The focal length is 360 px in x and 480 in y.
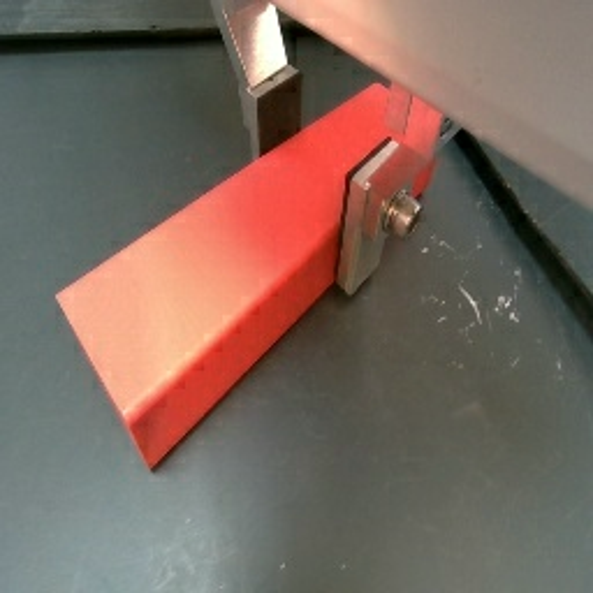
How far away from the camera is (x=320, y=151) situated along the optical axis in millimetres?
138

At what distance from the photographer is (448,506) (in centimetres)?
10.7

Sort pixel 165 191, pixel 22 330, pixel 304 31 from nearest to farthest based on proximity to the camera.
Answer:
pixel 22 330 → pixel 165 191 → pixel 304 31

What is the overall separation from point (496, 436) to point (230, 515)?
0.088 metres

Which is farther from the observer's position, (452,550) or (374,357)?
(374,357)

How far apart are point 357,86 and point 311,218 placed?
130 mm

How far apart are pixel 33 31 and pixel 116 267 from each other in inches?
6.71

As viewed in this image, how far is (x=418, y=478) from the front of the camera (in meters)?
0.110

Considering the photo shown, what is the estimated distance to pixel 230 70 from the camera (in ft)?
0.705

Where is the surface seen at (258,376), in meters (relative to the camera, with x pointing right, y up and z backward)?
(-0.010, -0.019, -0.122)

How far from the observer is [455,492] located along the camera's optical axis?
4.30 inches

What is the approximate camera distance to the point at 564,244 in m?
0.148

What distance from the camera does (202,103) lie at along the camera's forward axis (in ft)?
0.643

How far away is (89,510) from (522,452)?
0.434 feet

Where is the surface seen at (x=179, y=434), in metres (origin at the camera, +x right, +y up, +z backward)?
(-0.032, -0.030, -0.105)

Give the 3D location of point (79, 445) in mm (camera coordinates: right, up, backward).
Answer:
(-62, -33, -106)

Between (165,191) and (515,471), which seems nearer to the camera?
(515,471)

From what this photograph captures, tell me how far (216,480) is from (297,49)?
0.208 metres

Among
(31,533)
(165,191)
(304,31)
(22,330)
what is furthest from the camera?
(304,31)

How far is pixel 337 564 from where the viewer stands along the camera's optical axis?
3.84 inches

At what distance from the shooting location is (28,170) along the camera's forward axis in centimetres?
16.0

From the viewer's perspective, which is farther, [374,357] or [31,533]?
[374,357]
